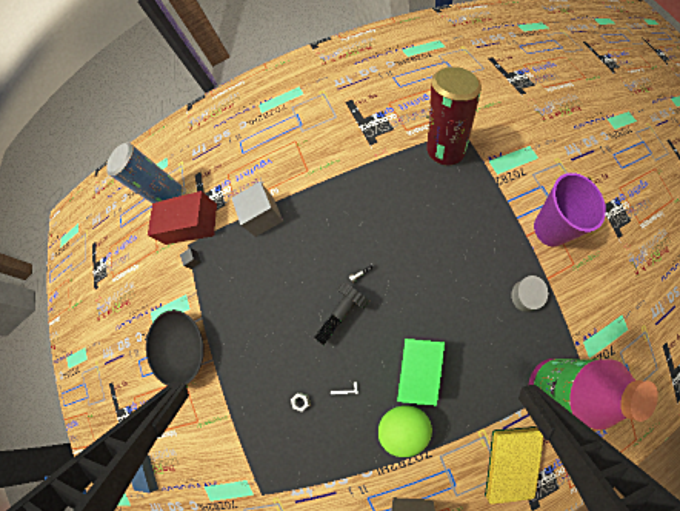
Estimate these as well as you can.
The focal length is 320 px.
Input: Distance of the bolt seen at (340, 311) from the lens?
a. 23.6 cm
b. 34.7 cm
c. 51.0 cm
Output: b
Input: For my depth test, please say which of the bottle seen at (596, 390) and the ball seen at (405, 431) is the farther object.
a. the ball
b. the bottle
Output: a
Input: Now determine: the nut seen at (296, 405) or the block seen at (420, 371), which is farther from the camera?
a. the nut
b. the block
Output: a
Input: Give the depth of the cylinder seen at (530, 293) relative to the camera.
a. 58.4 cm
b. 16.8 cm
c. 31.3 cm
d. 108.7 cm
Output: c
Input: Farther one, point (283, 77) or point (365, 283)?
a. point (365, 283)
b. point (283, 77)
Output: b
